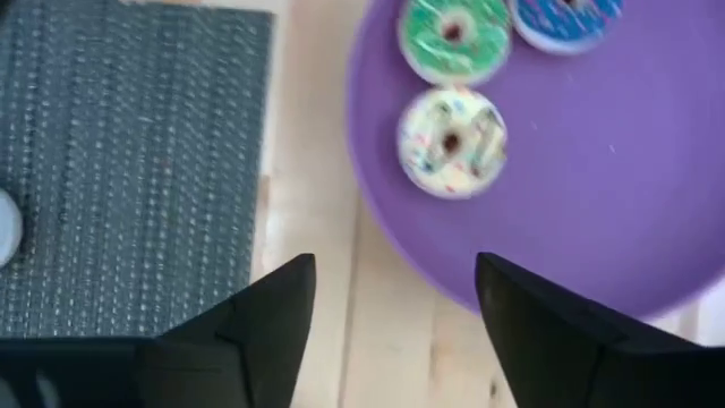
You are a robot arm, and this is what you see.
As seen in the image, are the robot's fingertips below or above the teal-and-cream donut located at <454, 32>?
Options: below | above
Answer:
below
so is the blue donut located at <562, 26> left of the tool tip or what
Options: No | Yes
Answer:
No
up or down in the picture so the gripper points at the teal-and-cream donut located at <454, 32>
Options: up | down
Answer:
up
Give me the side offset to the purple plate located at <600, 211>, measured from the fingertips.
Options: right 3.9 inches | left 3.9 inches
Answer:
right 3.9 inches
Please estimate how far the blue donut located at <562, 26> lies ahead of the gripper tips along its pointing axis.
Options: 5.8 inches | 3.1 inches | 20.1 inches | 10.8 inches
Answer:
3.1 inches
